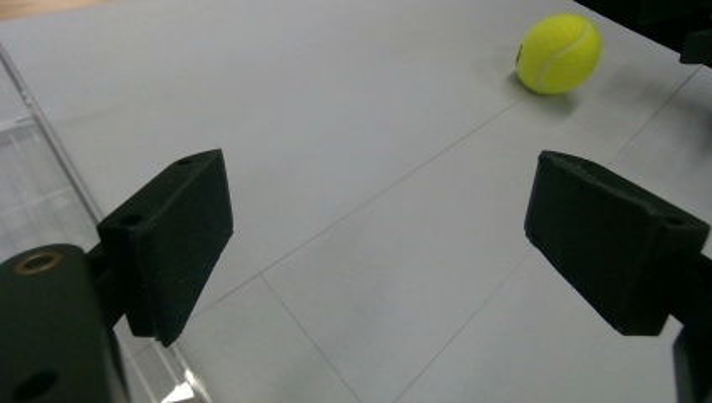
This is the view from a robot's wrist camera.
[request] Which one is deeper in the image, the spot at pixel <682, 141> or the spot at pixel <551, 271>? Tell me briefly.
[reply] I'd go with the spot at pixel <682, 141>.
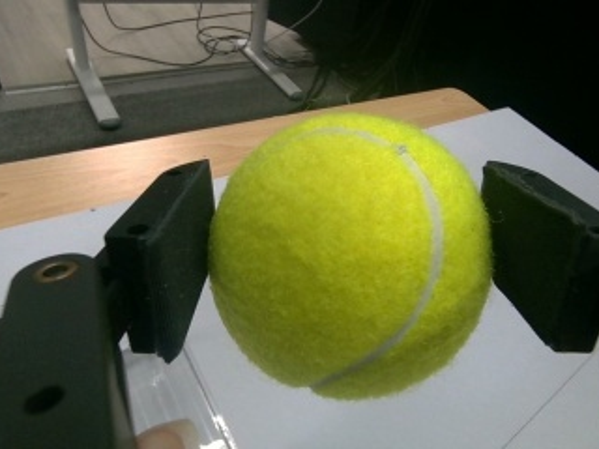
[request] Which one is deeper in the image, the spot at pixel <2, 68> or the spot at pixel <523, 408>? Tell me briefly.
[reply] I'd go with the spot at pixel <2, 68>.
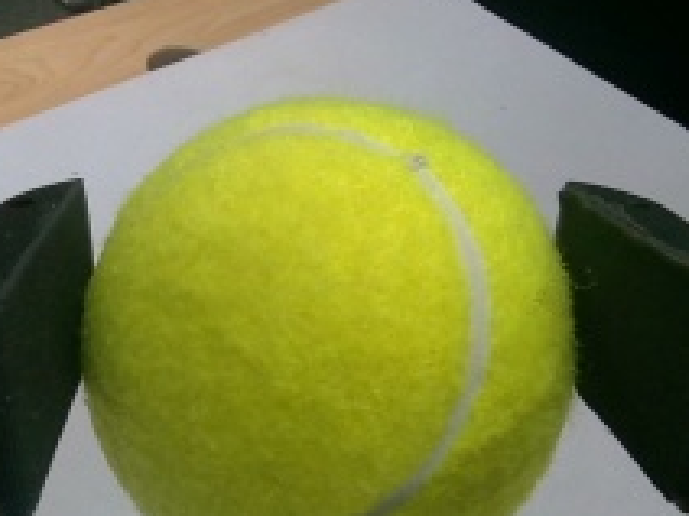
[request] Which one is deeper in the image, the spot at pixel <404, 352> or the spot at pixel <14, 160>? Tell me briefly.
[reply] I'd go with the spot at pixel <14, 160>.
